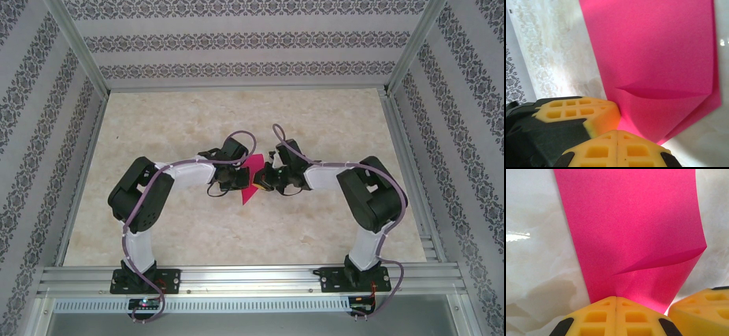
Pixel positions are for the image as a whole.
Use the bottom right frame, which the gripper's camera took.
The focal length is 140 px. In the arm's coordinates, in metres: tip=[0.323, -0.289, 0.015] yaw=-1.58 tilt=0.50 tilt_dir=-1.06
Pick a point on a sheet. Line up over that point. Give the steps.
Sheet: at (628, 221)
Going straight down, the gripper lands at: (615, 302)
Offset right in the picture ~ 0.008 m
Offset up in the picture ~ 0.055 m
Picture right, in the arm's axes = (cos(yaw), sin(yaw)) = (cos(-1.58), sin(-1.58)) = (-0.009, -1.000)
Picture up, in the arm's axes = (-sin(yaw), cos(yaw)) = (1.000, -0.009)
Move = offset right * picture right + offset up * picture up = 0.008 * (-0.009, -1.000) + 0.055 * (1.000, -0.009) = (0.055, -0.008) m
Target = tip + move = (0.323, -0.289) + (0.055, -0.008) = (0.378, -0.297) m
Length of the move = sqrt(0.055**2 + (-0.008)**2) = 0.056 m
Already lined up (within 0.02 m)? 0.056 >= 0.02, so no
